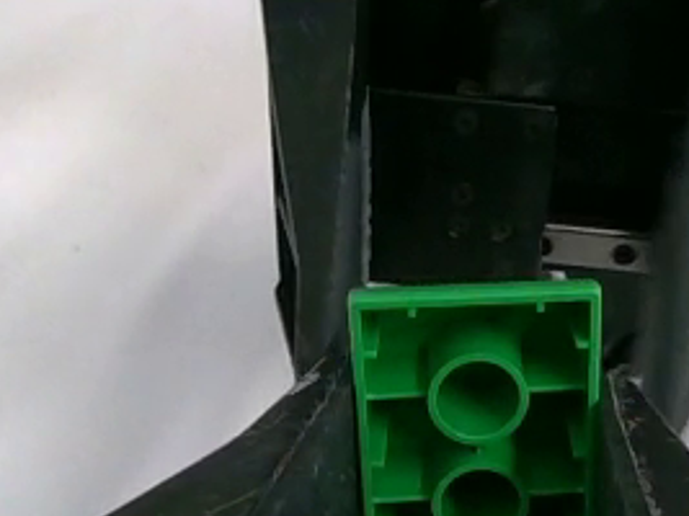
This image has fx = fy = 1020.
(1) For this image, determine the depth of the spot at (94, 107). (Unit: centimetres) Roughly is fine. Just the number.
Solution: 55
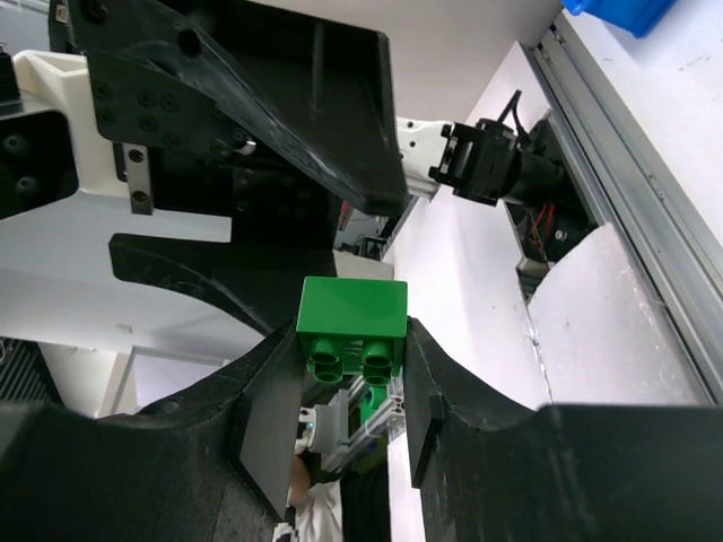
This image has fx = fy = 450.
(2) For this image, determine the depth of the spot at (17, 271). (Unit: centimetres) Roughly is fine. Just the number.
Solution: 200
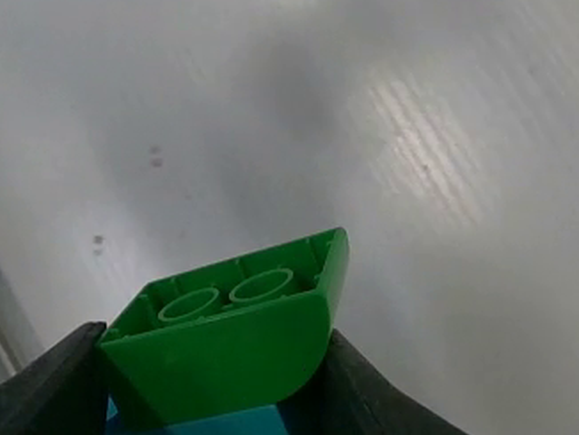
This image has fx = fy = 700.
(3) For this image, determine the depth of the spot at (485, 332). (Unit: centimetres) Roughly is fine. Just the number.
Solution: 24
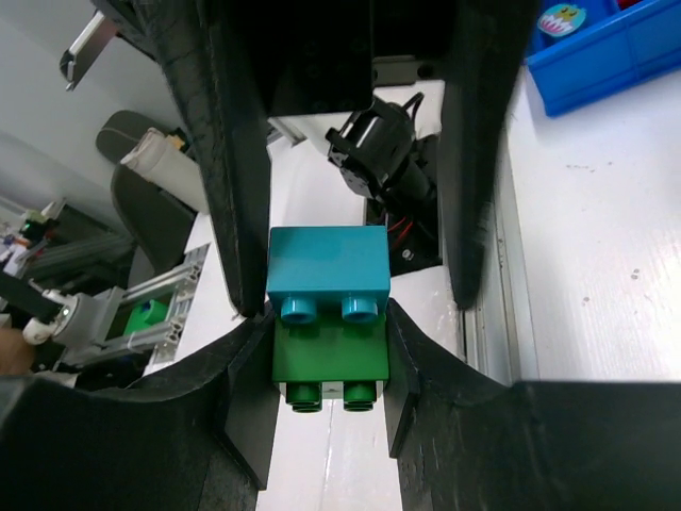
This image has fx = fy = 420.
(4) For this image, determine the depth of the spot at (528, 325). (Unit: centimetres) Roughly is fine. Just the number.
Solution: 36
